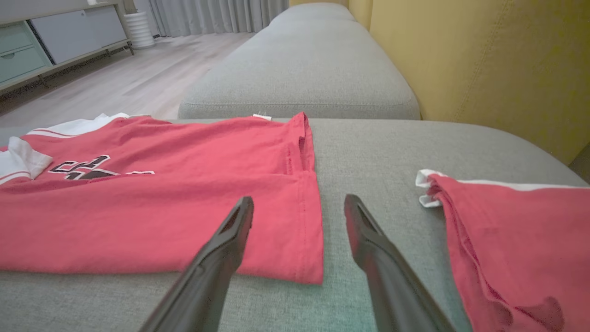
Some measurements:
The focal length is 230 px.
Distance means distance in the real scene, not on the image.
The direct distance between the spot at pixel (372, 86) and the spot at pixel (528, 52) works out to 24.3 cm.
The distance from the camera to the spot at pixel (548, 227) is 12.4 cm.
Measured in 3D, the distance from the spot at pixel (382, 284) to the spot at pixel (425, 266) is 10.4 cm.
